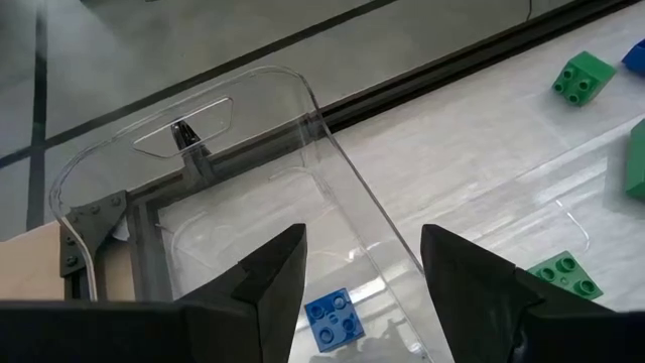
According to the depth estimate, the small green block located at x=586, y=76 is 11 inches from the camera.
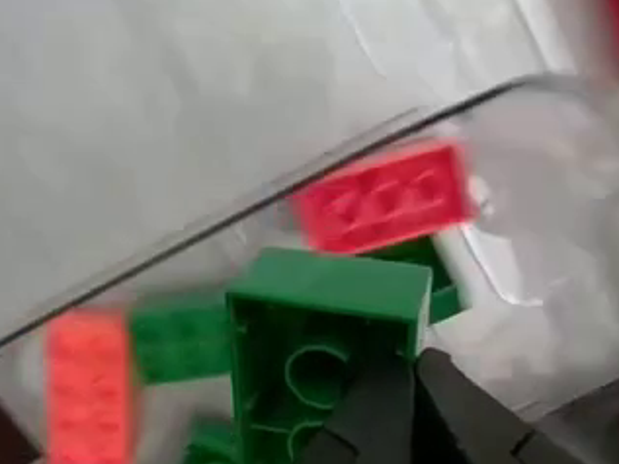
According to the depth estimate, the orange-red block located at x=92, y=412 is 10 inches from the camera.
